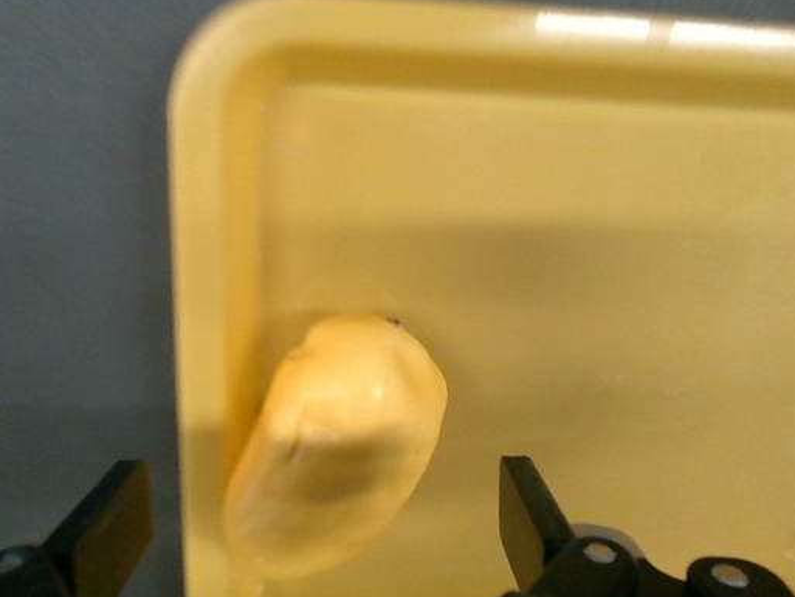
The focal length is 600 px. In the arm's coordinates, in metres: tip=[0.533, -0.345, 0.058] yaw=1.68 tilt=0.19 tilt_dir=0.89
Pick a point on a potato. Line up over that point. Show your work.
Potato: pixel (337, 444)
Spot straight below the gripper: (321, 457)
Offset right in the image ≈ 0.006 m
Offset up in the image ≈ 0.004 m
Image right, in the arm's axes = (cos(yaw), sin(yaw)) = (cos(1.68), sin(1.68)) = (-0.109, 0.994)
Image up, in the arm's axes = (-sin(yaw), cos(yaw)) = (-0.994, -0.109)
Move = offset right × image right + offset up × image up = 0.006 × (-0.109, 0.994) + 0.004 × (-0.994, -0.109) = (-0.005, 0.006) m
New position = tip + move = (0.533, -0.345) + (-0.005, 0.006) = (0.528, -0.339) m
Distance to move = √((-0.005)² + 0.006²) = 0.008 m
Lined up already (within 0.02 m)? 0.008 < 0.02, so yes
